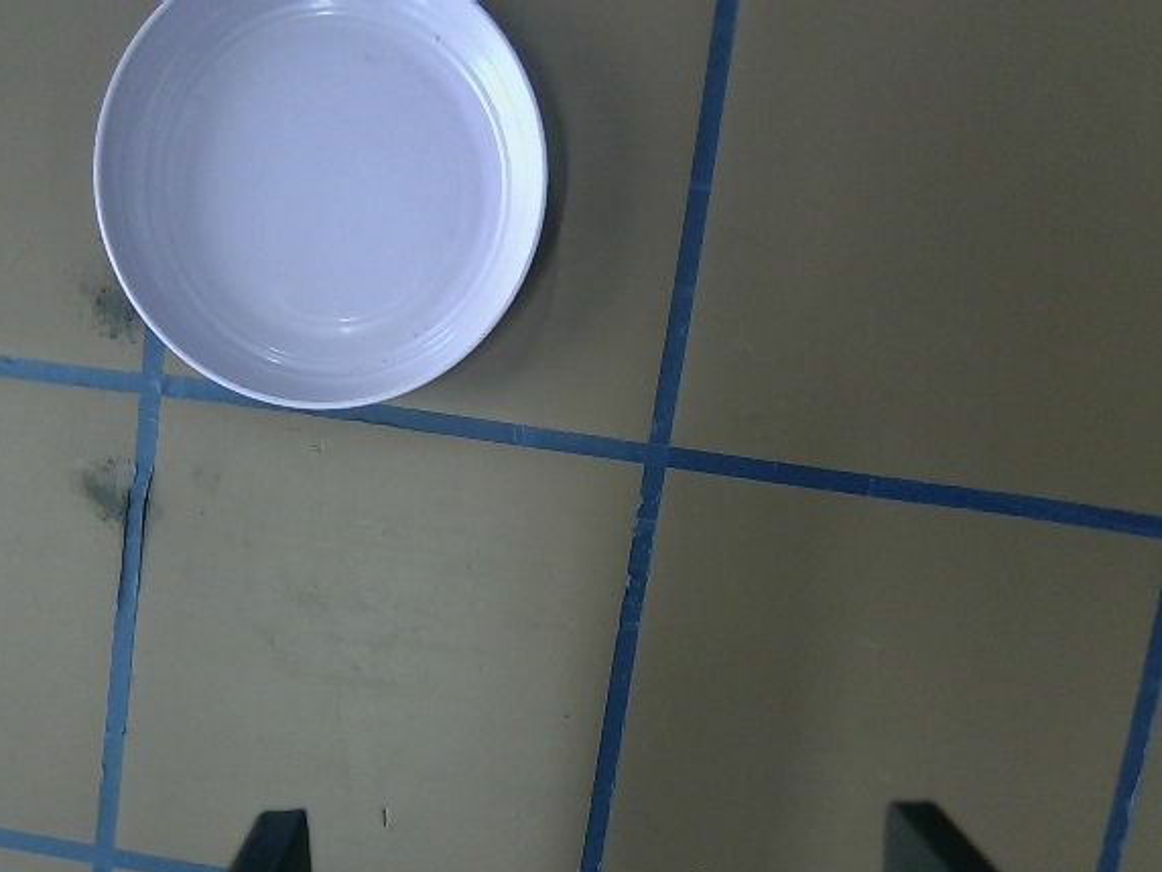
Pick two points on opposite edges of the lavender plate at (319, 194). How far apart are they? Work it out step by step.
Physical size ≈ 20.0 cm
Edges: (96, 204), (547, 204)
Size in pixels = 547 − 96 = 451 px
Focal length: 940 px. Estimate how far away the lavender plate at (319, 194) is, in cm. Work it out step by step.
Distance from the camera = focal length × physical size ÷ size in pixels = 940 × 20.0 ÷ 451 = 41.7 cm
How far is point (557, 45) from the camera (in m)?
0.421
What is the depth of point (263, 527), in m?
0.452
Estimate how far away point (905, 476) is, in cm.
43.0
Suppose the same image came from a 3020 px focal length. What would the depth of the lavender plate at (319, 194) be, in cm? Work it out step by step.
Distance from the camera = focal length × physical size ÷ size in pixels = 3020 × 20.0 ÷ 451 = 133.9 cm
